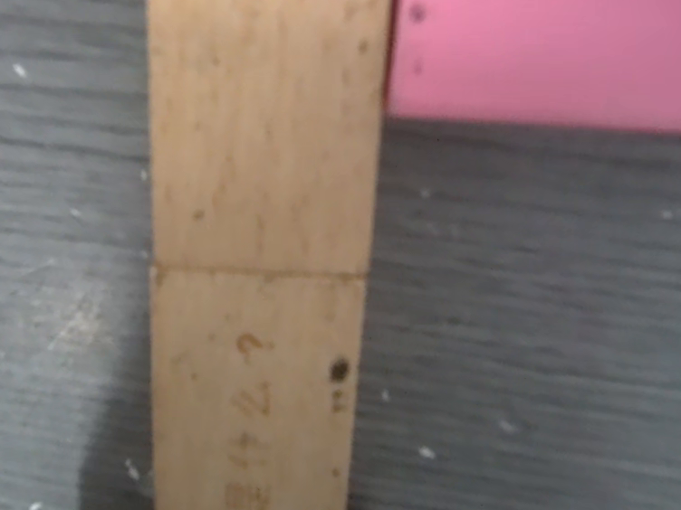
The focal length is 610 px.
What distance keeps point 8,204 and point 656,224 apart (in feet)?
0.28

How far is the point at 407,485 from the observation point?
9.8 centimetres

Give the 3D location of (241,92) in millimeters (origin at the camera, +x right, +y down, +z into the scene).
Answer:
(-10, -15, 58)

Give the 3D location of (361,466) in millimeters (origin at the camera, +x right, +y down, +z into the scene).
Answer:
(2, 29, 96)

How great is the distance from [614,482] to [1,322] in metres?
0.09

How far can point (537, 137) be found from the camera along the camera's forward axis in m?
0.08

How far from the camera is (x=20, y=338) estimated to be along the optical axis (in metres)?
0.08

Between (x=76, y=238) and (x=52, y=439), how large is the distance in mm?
32

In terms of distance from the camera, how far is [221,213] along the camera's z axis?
6.2 centimetres

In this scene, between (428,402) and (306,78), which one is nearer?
(306,78)

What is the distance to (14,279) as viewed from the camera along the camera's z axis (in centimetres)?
8.0

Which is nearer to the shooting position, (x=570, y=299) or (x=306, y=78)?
(x=306, y=78)

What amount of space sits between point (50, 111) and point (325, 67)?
3.8cm

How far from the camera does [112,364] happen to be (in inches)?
3.41

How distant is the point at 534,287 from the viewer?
0.286 ft

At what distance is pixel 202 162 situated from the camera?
60mm

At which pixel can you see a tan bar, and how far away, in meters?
(254, 449), 0.071 meters
